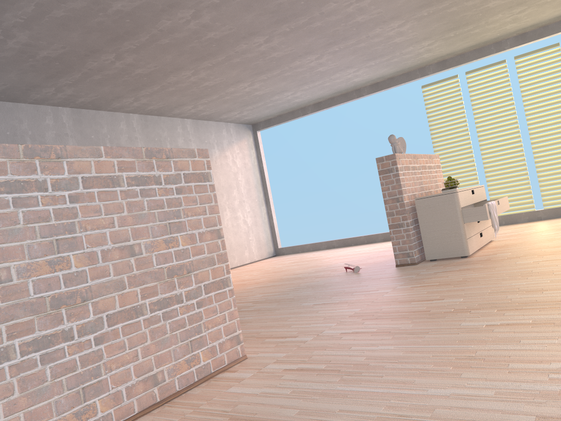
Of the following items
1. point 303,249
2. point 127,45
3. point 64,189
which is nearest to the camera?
point 64,189

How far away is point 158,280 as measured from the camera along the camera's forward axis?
2.03 metres

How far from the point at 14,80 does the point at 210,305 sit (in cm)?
381

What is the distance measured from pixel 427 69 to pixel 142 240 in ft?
20.4

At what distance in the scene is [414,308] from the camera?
2788 millimetres

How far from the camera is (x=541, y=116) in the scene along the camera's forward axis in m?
6.40

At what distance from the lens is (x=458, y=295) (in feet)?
9.60

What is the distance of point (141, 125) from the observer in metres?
6.85

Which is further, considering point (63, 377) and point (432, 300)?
point (432, 300)

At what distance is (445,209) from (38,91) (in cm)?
436

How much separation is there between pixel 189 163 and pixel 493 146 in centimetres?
564

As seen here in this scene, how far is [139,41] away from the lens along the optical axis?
4413 millimetres

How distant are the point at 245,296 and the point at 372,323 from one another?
82.4 inches

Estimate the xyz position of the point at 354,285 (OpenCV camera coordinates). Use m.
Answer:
(0.61, 0.62, 3.98)

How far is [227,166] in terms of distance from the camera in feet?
27.0

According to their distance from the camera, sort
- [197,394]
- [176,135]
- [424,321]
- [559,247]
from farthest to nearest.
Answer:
[176,135] > [559,247] > [424,321] > [197,394]

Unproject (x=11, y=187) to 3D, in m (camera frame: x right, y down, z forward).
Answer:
(-0.89, -0.08, 1.60)

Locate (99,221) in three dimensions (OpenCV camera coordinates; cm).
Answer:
(-69, 4, 185)

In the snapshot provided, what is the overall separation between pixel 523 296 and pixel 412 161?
97.5 inches

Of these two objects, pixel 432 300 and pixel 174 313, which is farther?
pixel 432 300

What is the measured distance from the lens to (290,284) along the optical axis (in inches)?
188

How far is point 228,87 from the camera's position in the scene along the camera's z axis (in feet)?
20.8

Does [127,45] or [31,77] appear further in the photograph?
[31,77]
